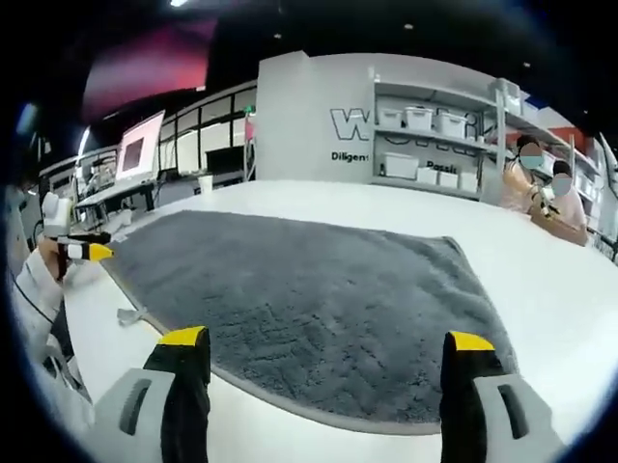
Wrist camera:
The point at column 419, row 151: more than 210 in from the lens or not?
No.

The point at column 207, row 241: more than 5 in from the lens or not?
Yes.

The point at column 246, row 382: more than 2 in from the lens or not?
Yes.

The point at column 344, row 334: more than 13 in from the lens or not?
No.

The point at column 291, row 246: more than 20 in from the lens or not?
No.

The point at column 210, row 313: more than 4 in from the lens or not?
Yes.

